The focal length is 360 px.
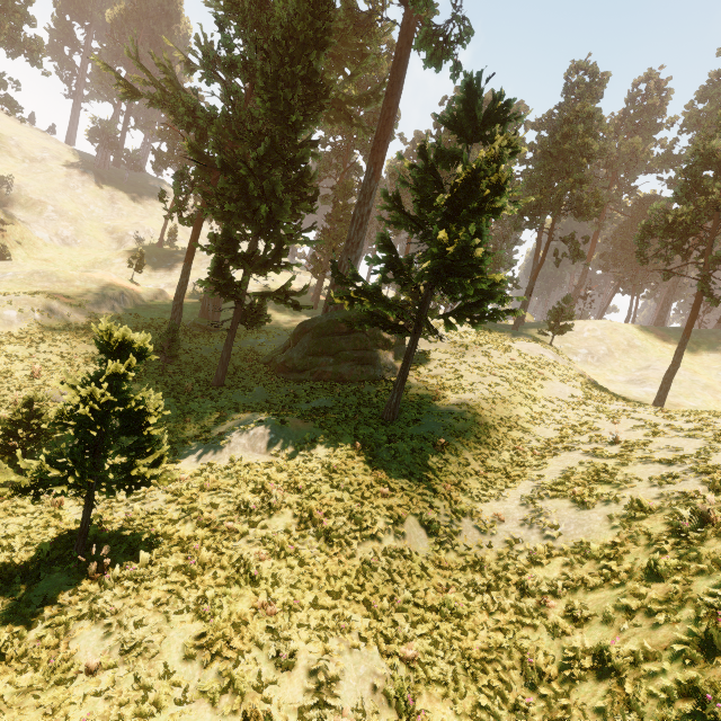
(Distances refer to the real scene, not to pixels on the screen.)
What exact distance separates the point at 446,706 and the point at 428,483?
7.31 meters

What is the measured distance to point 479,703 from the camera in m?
7.38

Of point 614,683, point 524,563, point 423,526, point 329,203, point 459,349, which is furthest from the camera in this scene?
point 329,203

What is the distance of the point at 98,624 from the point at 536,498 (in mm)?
13155

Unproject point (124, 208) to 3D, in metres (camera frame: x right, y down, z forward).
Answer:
(-42.84, -27.50, 65.44)

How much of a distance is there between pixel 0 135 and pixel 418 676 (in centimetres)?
9669

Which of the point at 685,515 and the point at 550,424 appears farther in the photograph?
the point at 550,424

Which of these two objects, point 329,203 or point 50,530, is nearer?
point 50,530

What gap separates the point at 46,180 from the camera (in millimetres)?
59688

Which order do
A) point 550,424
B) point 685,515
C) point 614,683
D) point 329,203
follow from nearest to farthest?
point 614,683 → point 685,515 → point 550,424 → point 329,203

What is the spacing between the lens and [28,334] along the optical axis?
25.4 metres

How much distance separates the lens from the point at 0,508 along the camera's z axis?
12.7m

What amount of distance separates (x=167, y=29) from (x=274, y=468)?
94674 mm

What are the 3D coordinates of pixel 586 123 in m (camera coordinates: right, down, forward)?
(23.34, -24.50, 37.25)

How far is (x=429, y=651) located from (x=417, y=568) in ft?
8.59

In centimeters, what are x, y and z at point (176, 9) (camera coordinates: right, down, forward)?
(-3548, -6759, 6944)

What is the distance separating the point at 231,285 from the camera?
2066 centimetres

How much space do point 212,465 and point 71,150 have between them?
96686 mm

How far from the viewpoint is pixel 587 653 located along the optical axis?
24.6 ft

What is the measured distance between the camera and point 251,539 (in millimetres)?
10227

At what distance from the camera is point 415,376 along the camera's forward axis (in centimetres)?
2531

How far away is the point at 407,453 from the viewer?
52.0ft

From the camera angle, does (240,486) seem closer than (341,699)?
No
